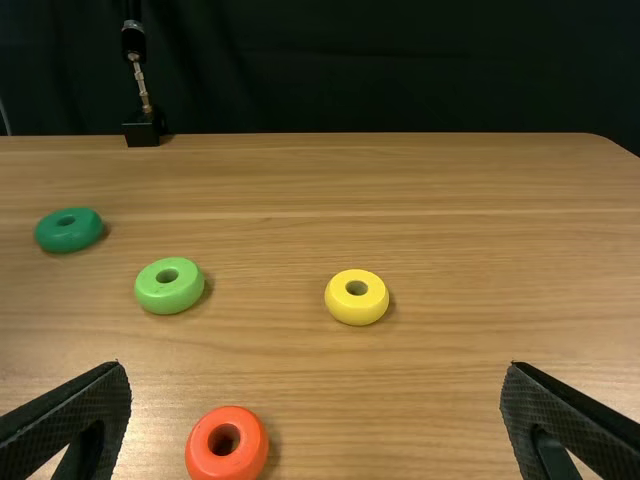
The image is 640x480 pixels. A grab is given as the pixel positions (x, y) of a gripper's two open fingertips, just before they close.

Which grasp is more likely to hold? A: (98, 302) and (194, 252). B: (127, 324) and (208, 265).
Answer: B

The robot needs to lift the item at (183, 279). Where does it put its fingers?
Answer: [[124, 306], [216, 278]]

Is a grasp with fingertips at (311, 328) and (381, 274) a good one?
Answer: Yes

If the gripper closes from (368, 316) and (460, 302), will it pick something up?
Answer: No

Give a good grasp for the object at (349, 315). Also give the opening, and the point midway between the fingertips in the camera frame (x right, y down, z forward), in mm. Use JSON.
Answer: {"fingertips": [[312, 299], [400, 308]], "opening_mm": 69, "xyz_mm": [33, 49, 304]}

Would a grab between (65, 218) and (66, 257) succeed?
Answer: Yes

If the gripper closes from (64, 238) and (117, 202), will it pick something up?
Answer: No

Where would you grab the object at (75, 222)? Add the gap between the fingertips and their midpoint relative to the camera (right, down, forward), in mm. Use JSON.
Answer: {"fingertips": [[25, 250], [113, 221]], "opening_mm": 79, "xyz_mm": [-238, -7, 378]}

